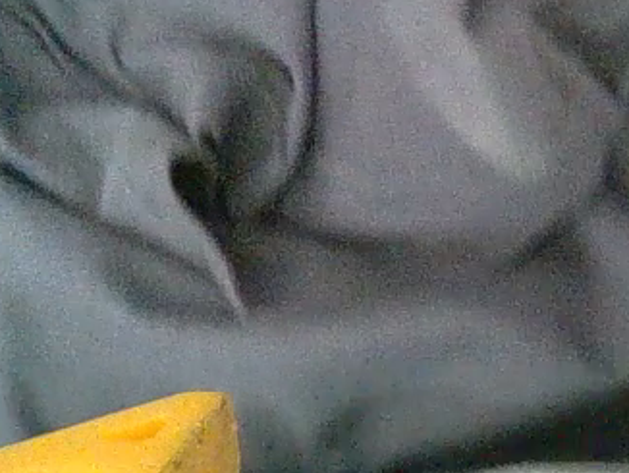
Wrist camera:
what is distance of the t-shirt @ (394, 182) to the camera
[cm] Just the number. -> 18.2
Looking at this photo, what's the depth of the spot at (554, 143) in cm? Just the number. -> 16.0
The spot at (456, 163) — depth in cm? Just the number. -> 17.2
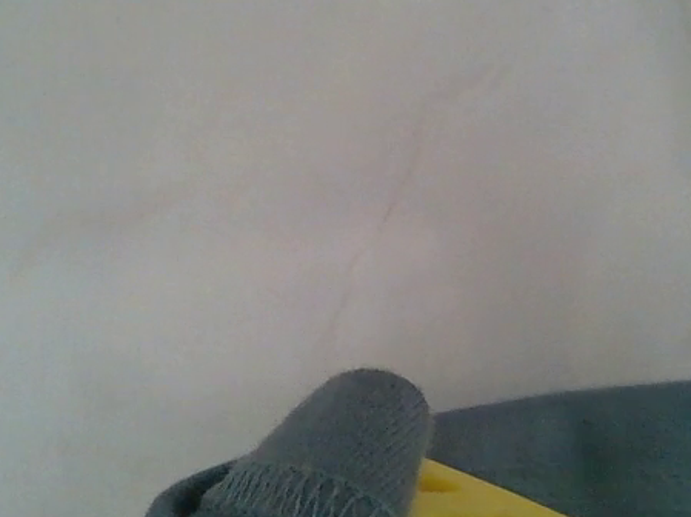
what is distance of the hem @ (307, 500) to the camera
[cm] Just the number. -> 6.7
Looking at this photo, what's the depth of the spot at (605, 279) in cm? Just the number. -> 41.6
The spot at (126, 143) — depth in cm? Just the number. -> 32.1
